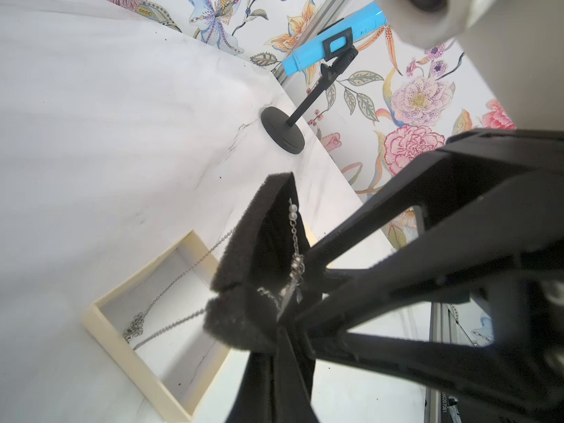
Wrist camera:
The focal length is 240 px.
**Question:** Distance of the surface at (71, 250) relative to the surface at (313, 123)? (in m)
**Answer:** 0.673m

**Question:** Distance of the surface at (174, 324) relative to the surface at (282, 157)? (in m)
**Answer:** 0.333m

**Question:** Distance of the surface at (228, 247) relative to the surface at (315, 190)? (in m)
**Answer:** 0.408m

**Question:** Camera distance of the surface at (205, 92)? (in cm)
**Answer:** 38.5cm

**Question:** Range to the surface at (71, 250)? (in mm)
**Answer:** 160mm

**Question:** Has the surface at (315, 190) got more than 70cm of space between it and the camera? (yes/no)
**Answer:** no

